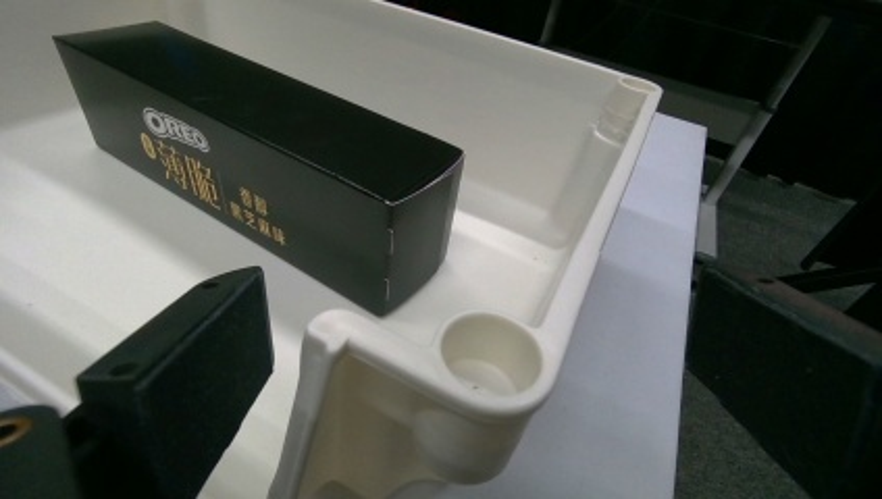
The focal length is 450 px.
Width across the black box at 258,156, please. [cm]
6.9
